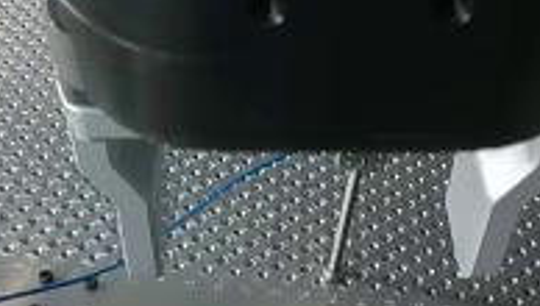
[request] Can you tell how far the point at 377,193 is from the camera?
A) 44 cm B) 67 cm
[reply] B
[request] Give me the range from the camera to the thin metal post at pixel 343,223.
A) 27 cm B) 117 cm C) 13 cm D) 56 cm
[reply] D
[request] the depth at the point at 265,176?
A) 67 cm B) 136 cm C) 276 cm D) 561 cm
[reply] A
